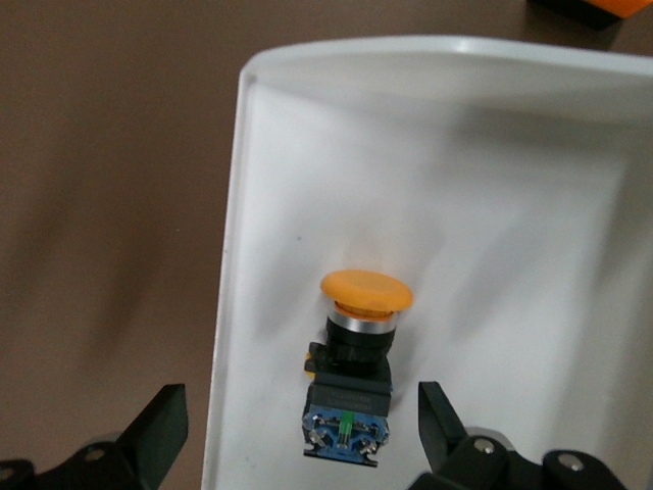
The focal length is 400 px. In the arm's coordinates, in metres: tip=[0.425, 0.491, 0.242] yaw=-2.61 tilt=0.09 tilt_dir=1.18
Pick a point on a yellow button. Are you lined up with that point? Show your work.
Yellow button: at (365, 293)
Spot straight below the gripper: (308, 368)
Gap right in the image ≈ 0.027 m
Gap up in the image ≈ 0.035 m
Image right, in the arm's axes = (cos(yaw), sin(yaw)) = (cos(-2.61), sin(-2.61)) = (-0.862, -0.507)
Image up, in the arm's axes = (-sin(yaw), cos(yaw)) = (0.507, -0.862)
Move = gap right * image right + gap up * image up = 0.027 * (-0.862, -0.507) + 0.035 * (0.507, -0.862) = (-0.006, -0.044) m
Target = tip + move = (0.425, 0.491) + (-0.006, -0.044) = (0.419, 0.447) m
Distance to move = sqrt((-0.006)^2 + (-0.044)^2) = 0.044 m
Lined up (within 0.02 m)? 0.044 >= 0.02, so no
